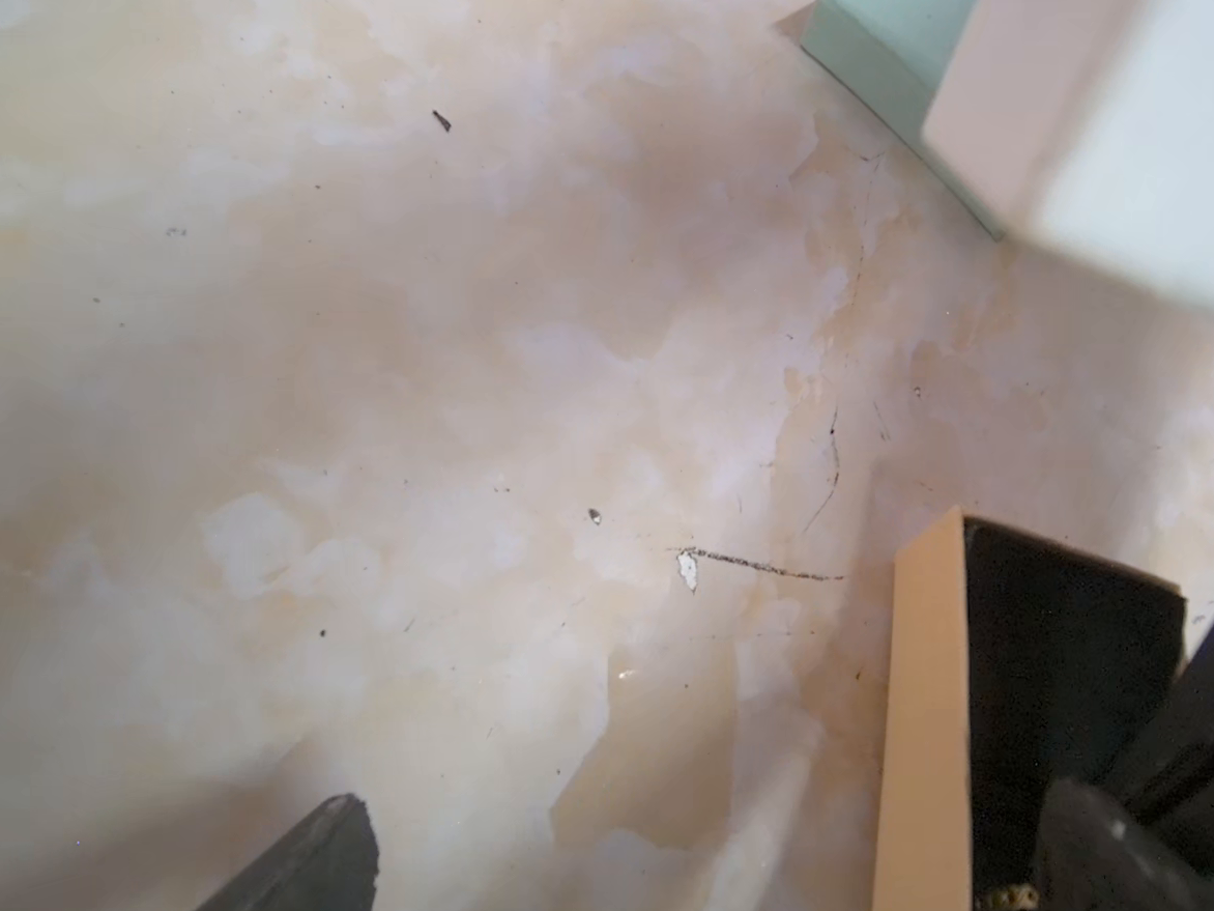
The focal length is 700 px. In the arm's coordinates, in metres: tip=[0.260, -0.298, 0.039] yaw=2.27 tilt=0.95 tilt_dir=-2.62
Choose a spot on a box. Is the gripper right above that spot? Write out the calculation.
Box: at (1035, 634)
Going straight down, the gripper lands at: (661, 828)
Gap right in the picture ≈ 0.061 m
Gap up in the picture ≈ 0.028 m
Picture right, in the arm's axes = (cos(yaw), sin(yaw)) = (cos(2.27), sin(2.27)) = (-0.644, 0.765)
Picture up, in the arm's axes = (-sin(yaw), cos(yaw)) = (-0.765, -0.644)
Move = gap right × picture right + gap up × picture up = 0.061 × (-0.644, 0.765) + 0.028 × (-0.765, -0.644) = (-0.061, 0.029) m
Target = tip + move = (0.260, -0.298) + (-0.061, 0.029) = (0.199, -0.269) m
Distance to move = √((-0.061)² + 0.029²) = 0.068 m
Lined up (within 0.02 m)? 0.068 ≥ 0.02, so no
